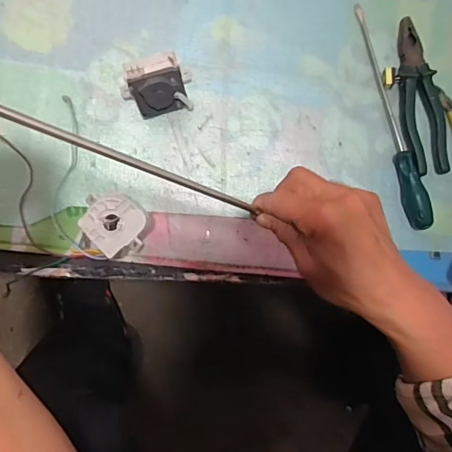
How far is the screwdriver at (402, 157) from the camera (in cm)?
53.7
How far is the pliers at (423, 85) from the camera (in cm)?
54.8
